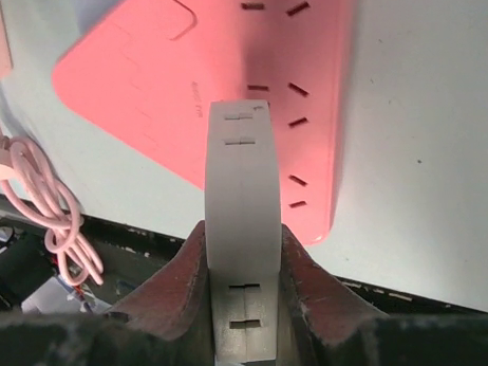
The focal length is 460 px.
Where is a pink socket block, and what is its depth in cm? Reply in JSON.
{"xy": [227, 31], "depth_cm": 14.9}
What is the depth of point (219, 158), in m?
0.106
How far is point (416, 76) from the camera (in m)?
0.164
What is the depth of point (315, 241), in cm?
20.7
